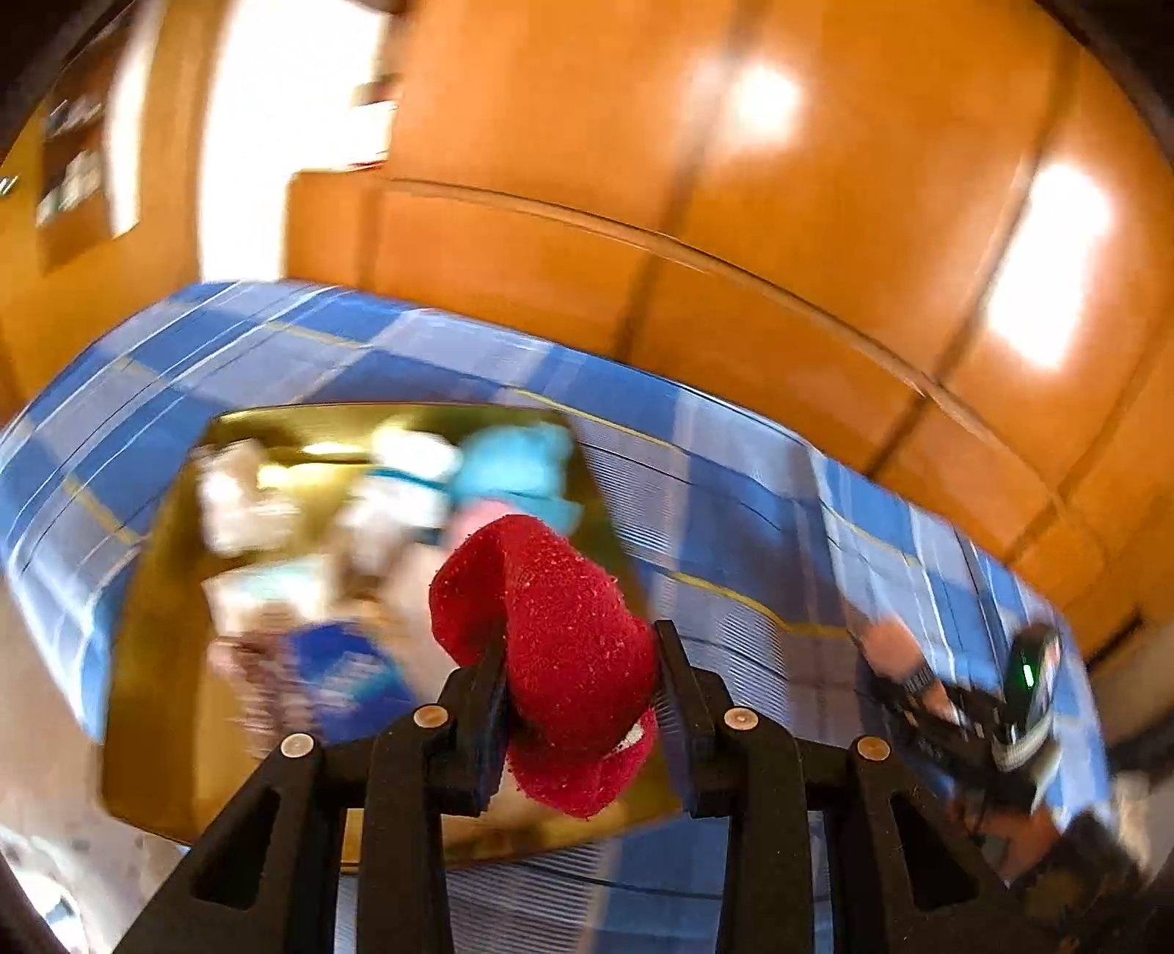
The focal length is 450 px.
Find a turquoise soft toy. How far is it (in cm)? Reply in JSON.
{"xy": [511, 465], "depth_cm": 25.5}
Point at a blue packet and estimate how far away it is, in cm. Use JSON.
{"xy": [356, 687], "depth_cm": 15.2}
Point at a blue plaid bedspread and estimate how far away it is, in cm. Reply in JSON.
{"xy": [756, 541], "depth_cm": 35.1}
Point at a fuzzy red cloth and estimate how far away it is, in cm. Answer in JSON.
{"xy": [580, 660], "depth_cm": 9.3}
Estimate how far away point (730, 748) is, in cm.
7.1
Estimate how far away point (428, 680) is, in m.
0.171
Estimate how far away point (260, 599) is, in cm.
18.1
